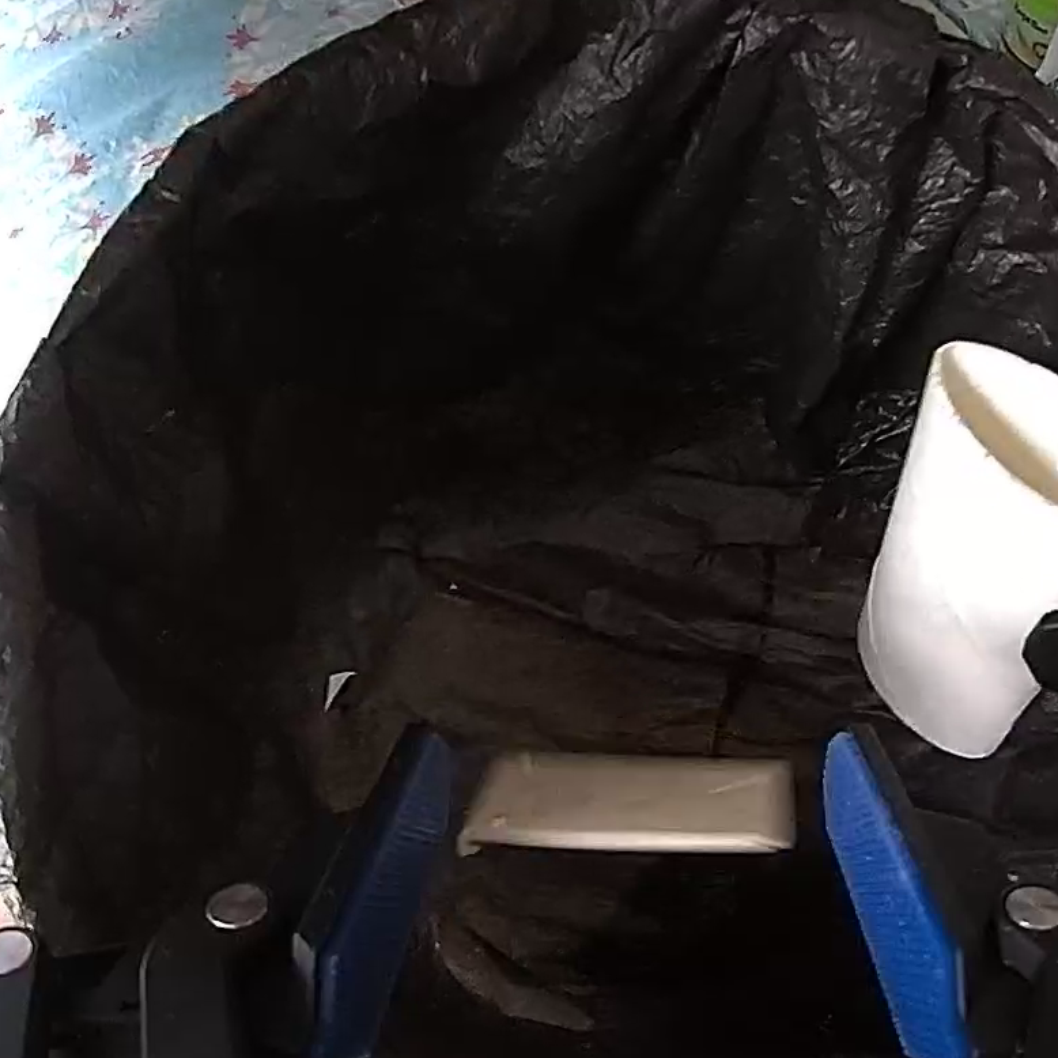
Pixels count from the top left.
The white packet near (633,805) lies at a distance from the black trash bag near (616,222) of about 0.119 m.
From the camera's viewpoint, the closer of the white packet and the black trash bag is the white packet.
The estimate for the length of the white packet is 0.048 m.
